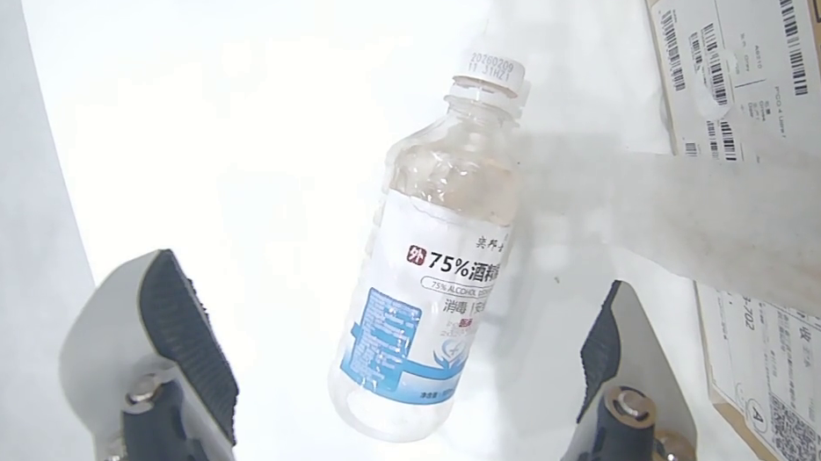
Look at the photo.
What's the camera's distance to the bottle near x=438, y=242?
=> around 16.9 cm
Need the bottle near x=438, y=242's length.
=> around 17.3 cm
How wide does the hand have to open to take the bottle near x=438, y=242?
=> around 5.7 cm
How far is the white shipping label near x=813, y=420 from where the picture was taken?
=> around 13.7 cm
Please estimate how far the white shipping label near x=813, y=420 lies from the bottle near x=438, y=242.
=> around 14.7 cm
